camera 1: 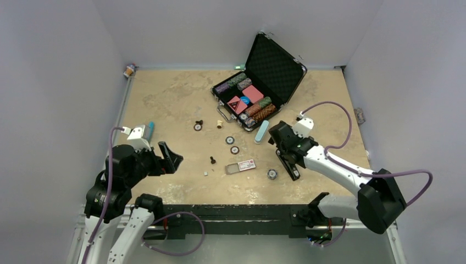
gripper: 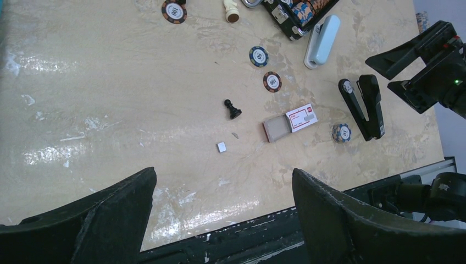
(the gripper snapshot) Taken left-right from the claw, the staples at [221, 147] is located 1.6 centimetres to the left.
